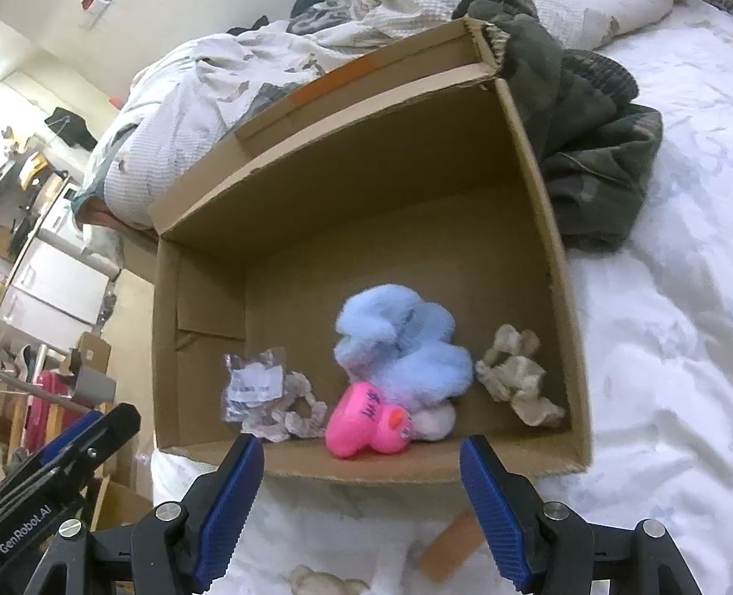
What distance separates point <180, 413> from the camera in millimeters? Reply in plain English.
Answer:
About 253 mm.
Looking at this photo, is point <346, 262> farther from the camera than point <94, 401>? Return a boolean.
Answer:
false
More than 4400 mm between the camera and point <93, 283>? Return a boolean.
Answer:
false
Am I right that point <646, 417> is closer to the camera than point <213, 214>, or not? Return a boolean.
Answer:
true
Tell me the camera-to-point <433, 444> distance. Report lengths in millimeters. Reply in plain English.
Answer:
Looks like 197 mm.
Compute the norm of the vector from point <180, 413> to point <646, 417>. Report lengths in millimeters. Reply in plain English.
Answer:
Around 336 mm, point to point.
